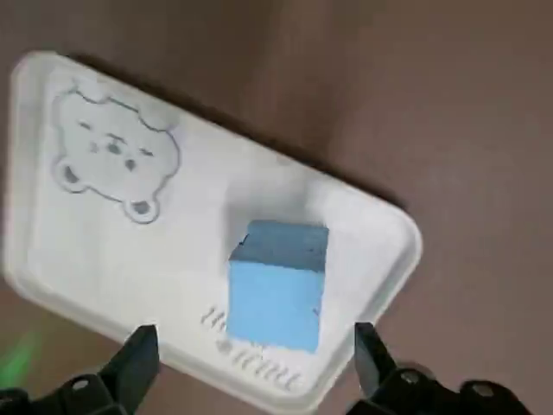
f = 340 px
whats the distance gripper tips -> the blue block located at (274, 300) 0.055 meters
